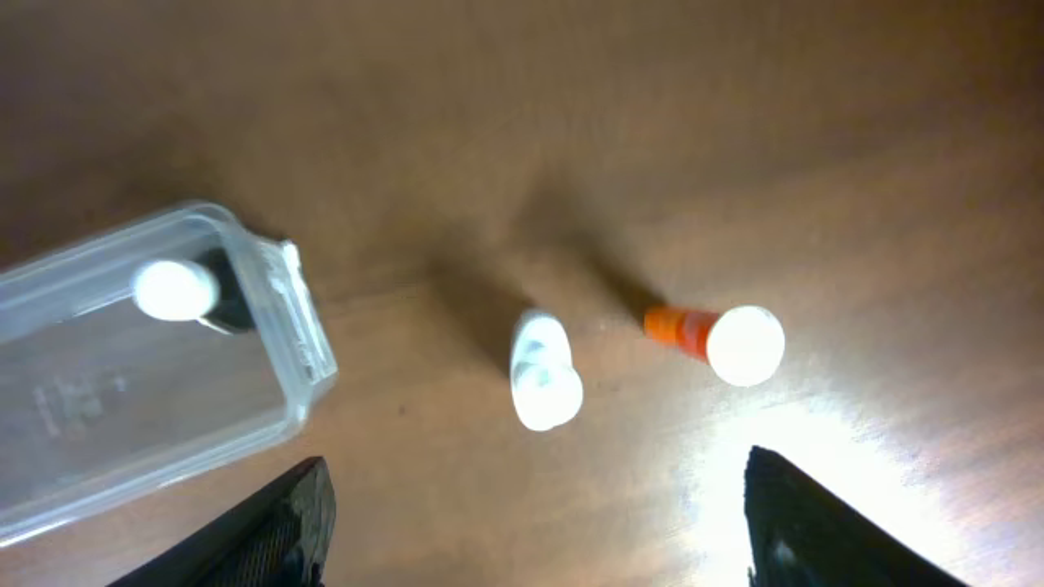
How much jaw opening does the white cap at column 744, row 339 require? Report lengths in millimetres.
About 34 mm.
